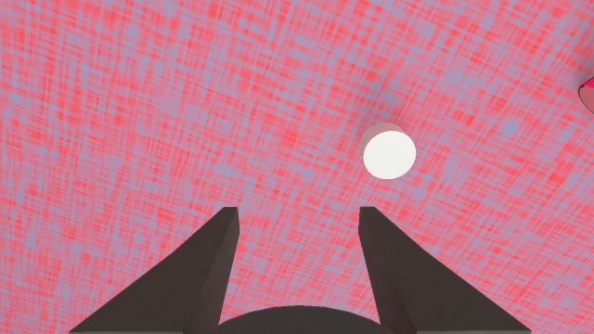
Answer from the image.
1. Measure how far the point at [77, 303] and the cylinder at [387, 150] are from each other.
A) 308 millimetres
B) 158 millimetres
A
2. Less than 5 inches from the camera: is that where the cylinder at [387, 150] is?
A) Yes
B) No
B
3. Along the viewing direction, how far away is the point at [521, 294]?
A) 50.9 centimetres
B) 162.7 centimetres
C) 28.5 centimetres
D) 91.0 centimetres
C
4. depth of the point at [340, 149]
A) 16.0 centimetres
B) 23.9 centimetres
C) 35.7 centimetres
B
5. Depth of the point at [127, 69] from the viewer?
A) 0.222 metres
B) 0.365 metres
A
